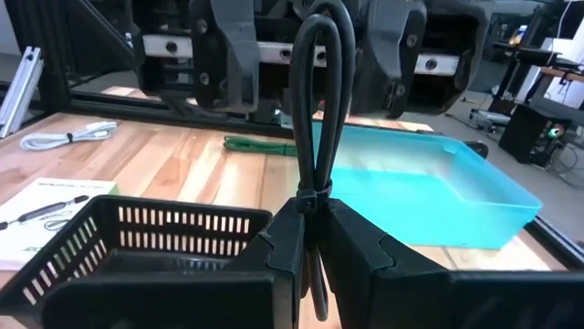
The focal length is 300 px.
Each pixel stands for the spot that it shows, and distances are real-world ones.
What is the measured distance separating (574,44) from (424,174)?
3.968 meters

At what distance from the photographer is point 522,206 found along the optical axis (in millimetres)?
309

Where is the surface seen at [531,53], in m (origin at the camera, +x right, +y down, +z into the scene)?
(2.657, -1.201, 3.219)

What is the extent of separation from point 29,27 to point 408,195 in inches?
24.92

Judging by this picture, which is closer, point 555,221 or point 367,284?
point 367,284

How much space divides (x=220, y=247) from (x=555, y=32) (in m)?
4.306

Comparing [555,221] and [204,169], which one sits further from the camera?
[555,221]

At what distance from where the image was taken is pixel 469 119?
3833 mm

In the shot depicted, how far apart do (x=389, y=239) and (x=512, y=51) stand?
444.0cm

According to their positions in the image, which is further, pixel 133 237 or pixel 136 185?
pixel 136 185

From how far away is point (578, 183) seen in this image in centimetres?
259.2

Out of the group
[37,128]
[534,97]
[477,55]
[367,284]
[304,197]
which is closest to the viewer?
[367,284]

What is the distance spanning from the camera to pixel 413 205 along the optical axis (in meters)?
0.304

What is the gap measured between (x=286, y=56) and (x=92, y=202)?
20.8 centimetres

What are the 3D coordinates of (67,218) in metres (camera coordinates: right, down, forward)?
(-0.210, 0.053, 0.278)

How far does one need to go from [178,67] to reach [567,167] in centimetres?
374.9

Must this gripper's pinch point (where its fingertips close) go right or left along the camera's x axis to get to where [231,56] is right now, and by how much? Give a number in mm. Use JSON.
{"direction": "left", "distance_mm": 33}

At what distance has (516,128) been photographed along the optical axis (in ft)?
9.683

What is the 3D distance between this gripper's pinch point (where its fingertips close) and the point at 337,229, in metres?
0.023

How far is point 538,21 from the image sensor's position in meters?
3.267

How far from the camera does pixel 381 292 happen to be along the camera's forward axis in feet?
0.197

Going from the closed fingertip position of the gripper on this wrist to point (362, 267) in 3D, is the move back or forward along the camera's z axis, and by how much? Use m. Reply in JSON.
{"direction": "back", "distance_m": 0.041}

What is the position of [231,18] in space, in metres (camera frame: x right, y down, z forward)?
(-0.026, -0.065, 0.132)

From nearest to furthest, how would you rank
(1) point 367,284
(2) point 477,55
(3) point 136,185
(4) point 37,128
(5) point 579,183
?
(1) point 367,284 < (2) point 477,55 < (3) point 136,185 < (4) point 37,128 < (5) point 579,183

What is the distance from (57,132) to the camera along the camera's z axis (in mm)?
451

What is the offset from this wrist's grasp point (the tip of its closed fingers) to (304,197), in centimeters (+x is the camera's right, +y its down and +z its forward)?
(-0.6, -0.7, -1.2)

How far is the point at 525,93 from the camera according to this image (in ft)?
11.602
